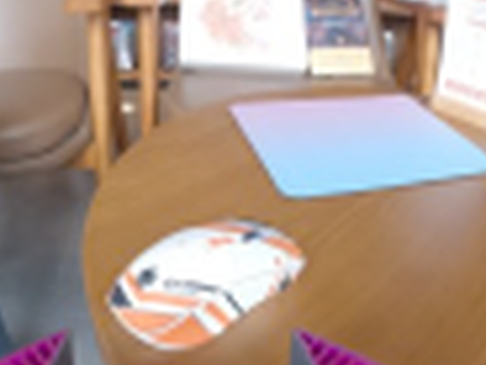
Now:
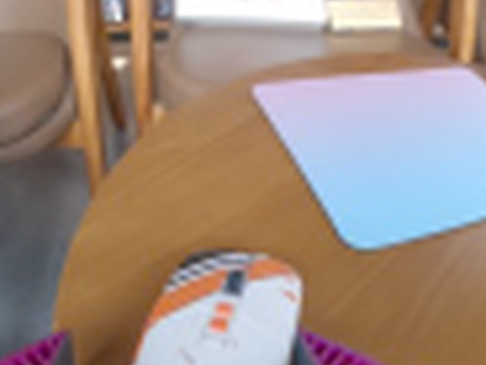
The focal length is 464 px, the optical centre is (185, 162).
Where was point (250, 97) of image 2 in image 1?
[227, 112]
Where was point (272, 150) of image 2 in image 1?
[239, 144]
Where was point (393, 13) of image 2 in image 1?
[366, 61]
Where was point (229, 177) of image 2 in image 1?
[207, 158]
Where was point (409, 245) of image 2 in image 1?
[329, 199]
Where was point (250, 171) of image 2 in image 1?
[223, 155]
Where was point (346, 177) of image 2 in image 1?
[290, 160]
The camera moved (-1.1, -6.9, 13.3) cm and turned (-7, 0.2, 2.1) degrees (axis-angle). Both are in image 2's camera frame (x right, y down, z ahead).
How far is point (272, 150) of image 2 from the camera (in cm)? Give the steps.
Match in image 1: (239, 144)
Lens distortion: small
Corrected for the turn = (239, 144) rotated by (7, -0.2, -2.1) degrees = (236, 85)
Disparity in y = 85 - 150 = -65 px
Pixels from centre = 85 - 162 = -77 px
Depth = (focal length * move down - pixels from centre * move ahead) / disparity = (464 * (-6.9) - (-77) * 13.3) / (-65) = (-3201.6 - (-1024.1)) / (-65) = -2177.5 / (-65) = 33.5 cm
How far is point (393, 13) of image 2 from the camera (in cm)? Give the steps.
Match in image 1: (366, 61)
Lens distortion: too large to triangulate
Depth by eye ≈ 80.6 cm
